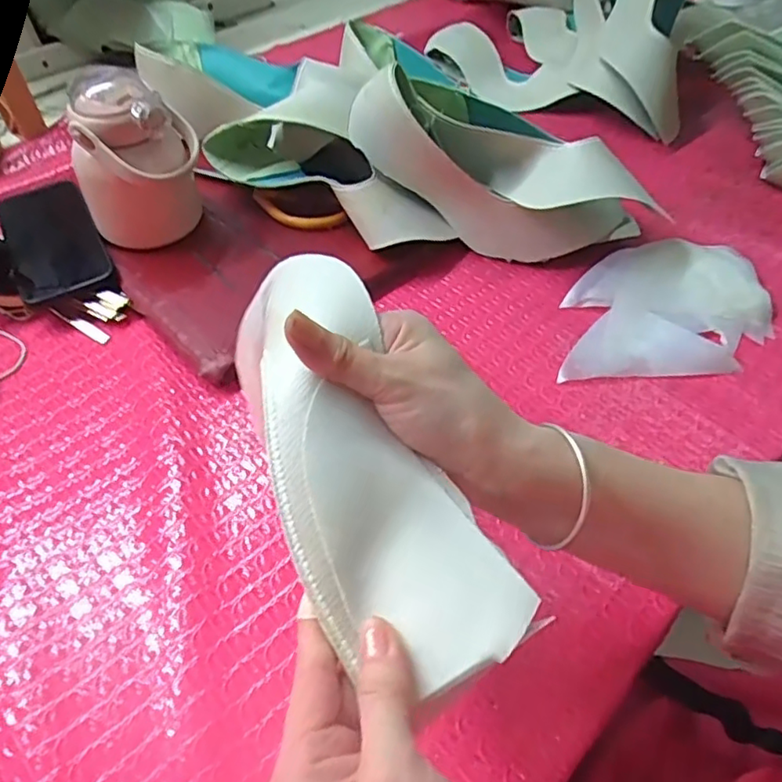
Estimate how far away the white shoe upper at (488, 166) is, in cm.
52.6
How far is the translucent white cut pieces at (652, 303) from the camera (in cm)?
50.4
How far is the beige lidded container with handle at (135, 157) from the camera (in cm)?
51.0
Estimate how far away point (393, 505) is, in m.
0.238
